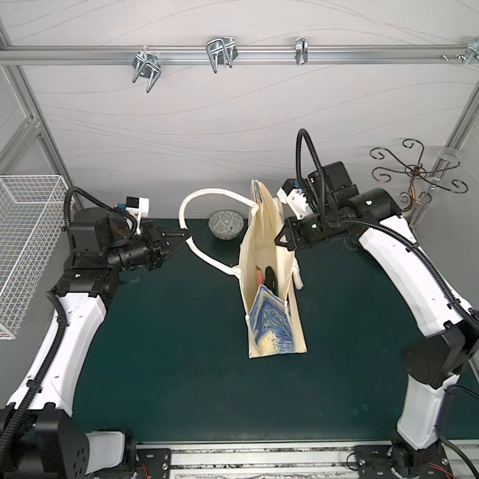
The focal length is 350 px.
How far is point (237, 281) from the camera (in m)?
0.705
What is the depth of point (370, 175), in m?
0.892
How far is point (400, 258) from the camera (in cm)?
51.6
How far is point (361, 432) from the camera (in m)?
0.806
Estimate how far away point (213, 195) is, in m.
0.757
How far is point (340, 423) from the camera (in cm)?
80.2
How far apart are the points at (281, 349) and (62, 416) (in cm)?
59.6
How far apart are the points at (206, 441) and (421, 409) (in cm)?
46.7
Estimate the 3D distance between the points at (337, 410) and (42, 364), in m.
0.667
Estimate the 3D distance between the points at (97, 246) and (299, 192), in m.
0.401
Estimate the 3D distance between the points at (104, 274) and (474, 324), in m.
0.546
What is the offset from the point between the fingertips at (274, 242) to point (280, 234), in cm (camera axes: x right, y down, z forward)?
0.9, -1.7, -3.1
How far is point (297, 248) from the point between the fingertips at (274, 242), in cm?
11.2
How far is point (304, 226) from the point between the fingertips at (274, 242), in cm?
12.2
